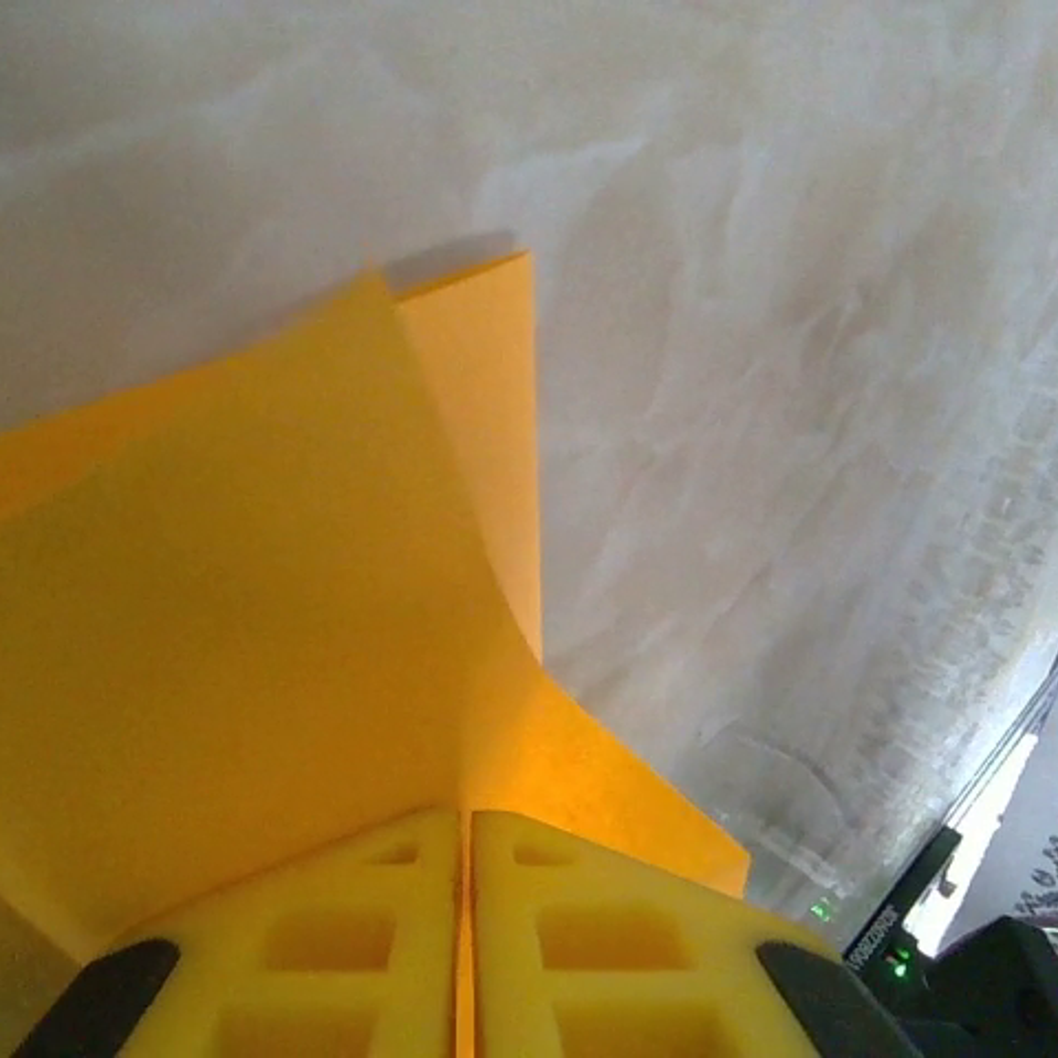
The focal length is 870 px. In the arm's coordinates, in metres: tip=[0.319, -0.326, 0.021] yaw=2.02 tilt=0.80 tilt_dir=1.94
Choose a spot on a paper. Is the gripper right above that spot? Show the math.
Paper: at (190, 664)
Spot straight below the gripper: (433, 826)
Error right in the picture: about -0.025 m
Error up in the picture: about 0.038 m
Picture right, in the arm's axes = (cos(yaw), sin(yaw)) = (cos(2.02), sin(2.02)) = (-0.434, 0.901)
Picture up, in the arm's axes = (-sin(yaw), cos(yaw)) = (-0.901, -0.434)
Move = error right * picture right + error up * picture up = -0.025 * (-0.434, 0.901) + 0.038 * (-0.901, -0.434) = (-0.023, -0.039) m
New position = tip + move = (0.319, -0.326) + (-0.023, -0.039) = (0.296, -0.365) m
Distance to move = sqrt((-0.023)^2 + (-0.039)^2) = 0.045 m
Lined up (within 0.02 m)? 0.045 >= 0.02, so no
